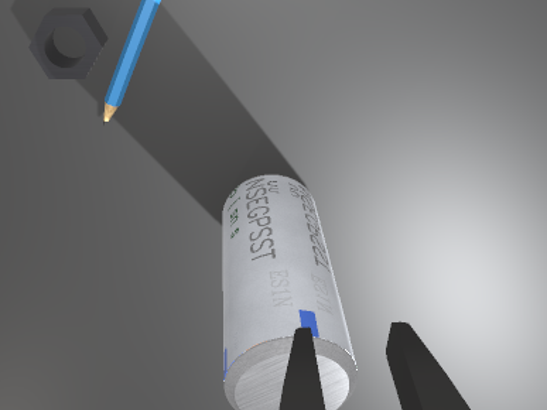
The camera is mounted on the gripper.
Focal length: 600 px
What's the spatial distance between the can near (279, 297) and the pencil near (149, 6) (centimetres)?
A string stretched from the can near (279, 297) to the pencil near (149, 6) would measure 14.7 cm.
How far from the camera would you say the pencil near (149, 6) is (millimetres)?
Looking through the camera, the pencil near (149, 6) is about 266 mm away.
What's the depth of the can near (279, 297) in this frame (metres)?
In this image, the depth of the can near (279, 297) is roughly 0.235 m.
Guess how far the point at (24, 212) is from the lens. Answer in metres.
The distance between the lens and the point at (24, 212) is 0.328 m.
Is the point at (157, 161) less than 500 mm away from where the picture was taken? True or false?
true
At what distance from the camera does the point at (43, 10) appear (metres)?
In this image, the depth of the point at (43, 10) is roughly 0.269 m.
